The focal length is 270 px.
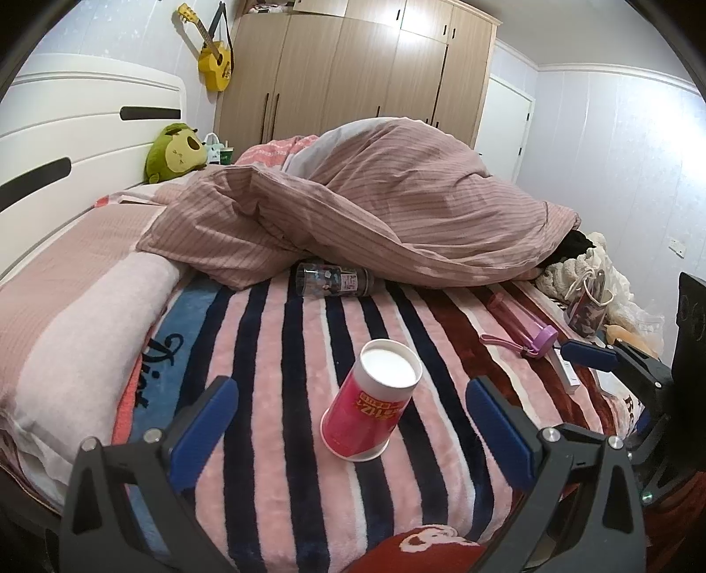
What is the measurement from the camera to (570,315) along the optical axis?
57.3cm

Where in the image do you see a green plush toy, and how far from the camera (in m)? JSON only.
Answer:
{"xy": [177, 152], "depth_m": 0.791}

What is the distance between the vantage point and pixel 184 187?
2.157 feet

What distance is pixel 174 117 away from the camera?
0.86 metres

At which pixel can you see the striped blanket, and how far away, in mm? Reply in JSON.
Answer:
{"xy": [274, 353], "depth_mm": 363}

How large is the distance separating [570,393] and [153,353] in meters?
0.70

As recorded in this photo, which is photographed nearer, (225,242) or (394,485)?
(394,485)

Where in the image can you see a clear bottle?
[333, 280]

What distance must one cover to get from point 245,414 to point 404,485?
195 millimetres

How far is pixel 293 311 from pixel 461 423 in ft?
1.03

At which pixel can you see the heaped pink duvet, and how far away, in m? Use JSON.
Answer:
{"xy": [397, 212], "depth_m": 0.560}

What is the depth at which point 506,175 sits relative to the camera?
2.63 metres

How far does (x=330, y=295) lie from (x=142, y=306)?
33.3cm

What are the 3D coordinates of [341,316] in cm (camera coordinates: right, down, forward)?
(-1.7, 3.4, 46.8)

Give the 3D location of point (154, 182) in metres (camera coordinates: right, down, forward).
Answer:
(-0.746, -0.434, 0.755)

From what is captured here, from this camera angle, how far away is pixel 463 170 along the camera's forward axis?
560mm

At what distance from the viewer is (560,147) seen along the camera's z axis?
1.88 m

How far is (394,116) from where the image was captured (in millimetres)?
1775

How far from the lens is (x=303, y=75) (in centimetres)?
150.9

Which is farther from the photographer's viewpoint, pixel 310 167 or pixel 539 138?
pixel 539 138

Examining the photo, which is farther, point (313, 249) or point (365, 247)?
point (313, 249)
